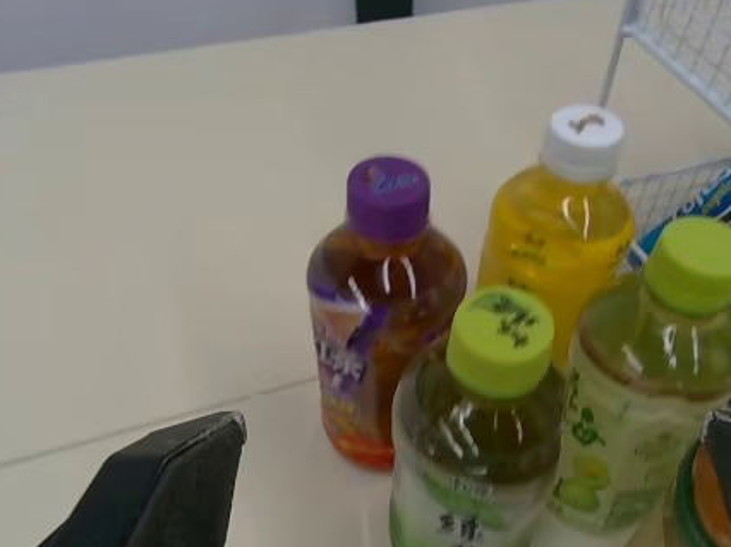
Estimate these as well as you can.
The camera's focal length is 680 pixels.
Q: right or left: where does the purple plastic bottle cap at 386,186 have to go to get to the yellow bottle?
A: right
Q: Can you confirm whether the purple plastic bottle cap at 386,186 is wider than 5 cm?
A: no
